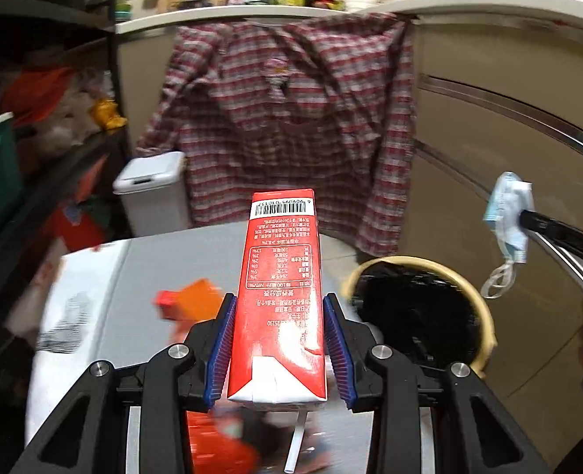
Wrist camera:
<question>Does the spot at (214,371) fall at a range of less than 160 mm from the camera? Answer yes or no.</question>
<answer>Yes</answer>
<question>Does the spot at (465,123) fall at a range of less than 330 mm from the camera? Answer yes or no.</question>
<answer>No</answer>
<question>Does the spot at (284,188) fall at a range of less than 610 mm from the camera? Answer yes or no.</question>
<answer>No</answer>
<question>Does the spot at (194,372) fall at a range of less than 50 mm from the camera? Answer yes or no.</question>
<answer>No</answer>
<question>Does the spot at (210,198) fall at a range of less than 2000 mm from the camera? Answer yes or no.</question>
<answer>Yes</answer>
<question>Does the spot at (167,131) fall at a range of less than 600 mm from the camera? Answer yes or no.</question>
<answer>No</answer>
